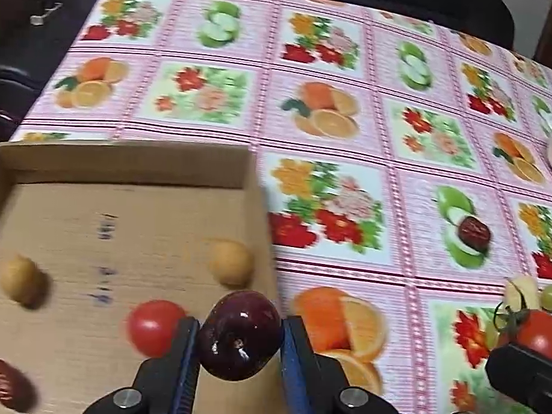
A guess about which side of the tomato at <154, 326> the dark red plum is on turned out incorrect. Which side was guessed, right or left?
Answer: Left.
With fake shallow focus locked on the nearest part of the scene, which of the tomato at <154, 326> or the dark red plum would look softer?
Answer: The tomato.
Shove the dark red plum away from the dark date: does it go right or left in this picture?
Answer: Right.
Is the tomato at <154, 326>'s pixel column index in the image lower than the dark date's?
Answer: No.
